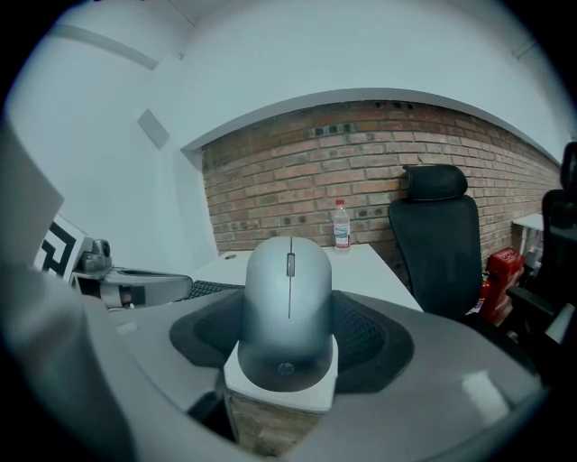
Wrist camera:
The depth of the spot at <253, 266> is 9.2 cm.
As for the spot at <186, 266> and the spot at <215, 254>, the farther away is the spot at <215, 254>.
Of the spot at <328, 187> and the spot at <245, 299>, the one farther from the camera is the spot at <328, 187>.
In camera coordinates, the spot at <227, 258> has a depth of 69.4 cm.
